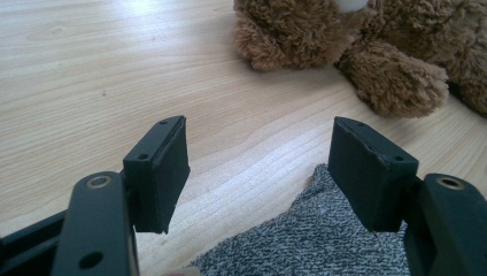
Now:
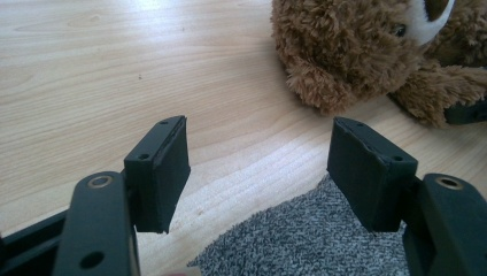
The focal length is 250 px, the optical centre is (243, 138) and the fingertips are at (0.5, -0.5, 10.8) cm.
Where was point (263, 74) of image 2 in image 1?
[237, 84]
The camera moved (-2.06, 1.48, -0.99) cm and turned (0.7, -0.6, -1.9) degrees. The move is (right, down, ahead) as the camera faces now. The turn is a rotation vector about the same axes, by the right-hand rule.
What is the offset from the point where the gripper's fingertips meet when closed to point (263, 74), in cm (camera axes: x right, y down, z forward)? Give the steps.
In image 1: (237, 84)
Lens distortion: small
Corrected for the turn = (237, 84) rotated by (-0.7, 0.6, 1.9) degrees = (241, 87)
Parallax in x = 241 - 263 = -22 px
Pixels from centre = 241 - 243 = -2 px
Depth = (focal length * move right - pixels from centre * move ahead) / parallax = (250 * (-2.06) - (-2) * (-0.99)) / (-22) = (-515 - 1.98) / (-22) = -516.98 / (-22) = 23.5 cm
Right of the camera = (x - centre x) * depth / focal length = (263 - 243) * 23.5 / 250 = 1.9 cm
Down from the camera = (y - centre y) * depth / focal length = (74 - 138) * 23.5 / 250 = -6.0 cm
From the fingertips = (right, down, depth) - fingertips = (1.9, -6.0, 23.5) - (0.5, -0.5, 10.8) = (1.4, -5.5, 12.7) cm
Would closing now pinch that exact spot? no
